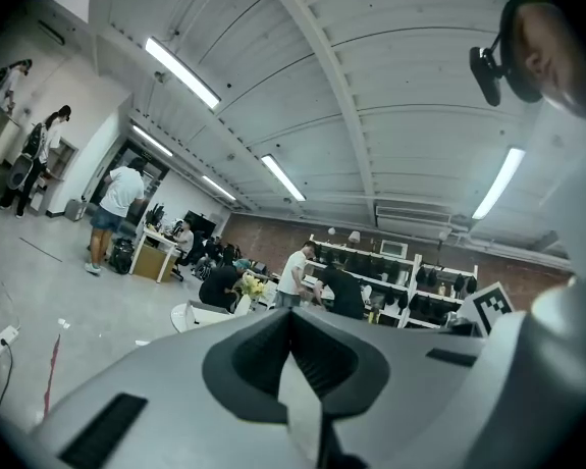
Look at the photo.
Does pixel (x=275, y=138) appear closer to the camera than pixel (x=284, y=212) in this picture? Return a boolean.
True

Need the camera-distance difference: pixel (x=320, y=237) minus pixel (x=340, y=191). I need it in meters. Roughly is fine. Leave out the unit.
0.9

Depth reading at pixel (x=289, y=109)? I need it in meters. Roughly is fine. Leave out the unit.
1.6

